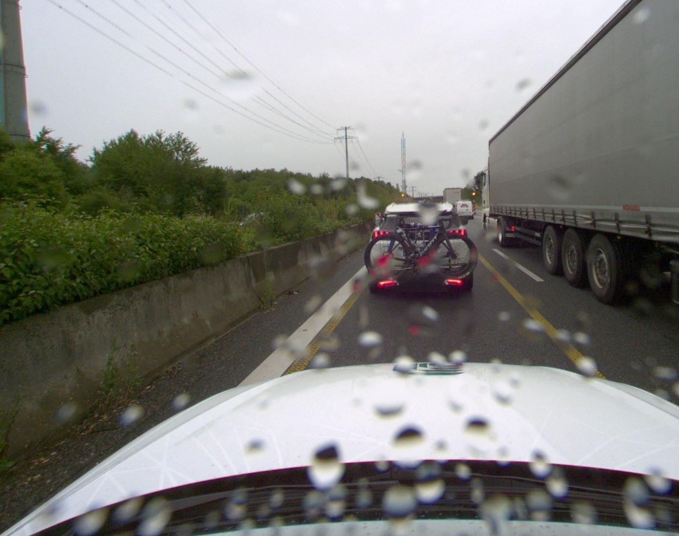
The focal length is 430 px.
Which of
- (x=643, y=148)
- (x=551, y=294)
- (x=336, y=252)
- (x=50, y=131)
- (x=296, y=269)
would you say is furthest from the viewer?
(x=50, y=131)

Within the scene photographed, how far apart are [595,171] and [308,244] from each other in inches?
242

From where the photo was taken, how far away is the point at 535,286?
7.24 metres

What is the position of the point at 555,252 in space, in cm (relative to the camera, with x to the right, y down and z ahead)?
(444, -27, 810)

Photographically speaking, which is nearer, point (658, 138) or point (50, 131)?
point (658, 138)

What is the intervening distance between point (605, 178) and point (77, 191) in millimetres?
43805

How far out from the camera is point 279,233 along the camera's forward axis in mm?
9390

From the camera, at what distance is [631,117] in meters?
4.37

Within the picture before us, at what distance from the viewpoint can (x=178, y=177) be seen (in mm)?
43309

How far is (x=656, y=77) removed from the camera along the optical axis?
12.3 ft

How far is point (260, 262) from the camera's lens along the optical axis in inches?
284

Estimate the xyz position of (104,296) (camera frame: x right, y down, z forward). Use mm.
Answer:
(-1898, 192, 4101)

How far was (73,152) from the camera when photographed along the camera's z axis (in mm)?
40962

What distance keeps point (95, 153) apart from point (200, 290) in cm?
4539

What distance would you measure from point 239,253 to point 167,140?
4104 centimetres

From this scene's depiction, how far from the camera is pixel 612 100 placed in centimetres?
482

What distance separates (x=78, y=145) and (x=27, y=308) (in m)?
44.7

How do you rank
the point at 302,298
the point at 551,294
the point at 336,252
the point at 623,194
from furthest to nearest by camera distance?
the point at 336,252 > the point at 302,298 > the point at 551,294 > the point at 623,194

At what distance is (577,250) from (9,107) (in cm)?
9924

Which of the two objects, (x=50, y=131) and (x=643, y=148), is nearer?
(x=643, y=148)

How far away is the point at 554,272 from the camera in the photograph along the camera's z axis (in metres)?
8.04

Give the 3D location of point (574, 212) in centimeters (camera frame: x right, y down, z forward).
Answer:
(401, -89, 657)
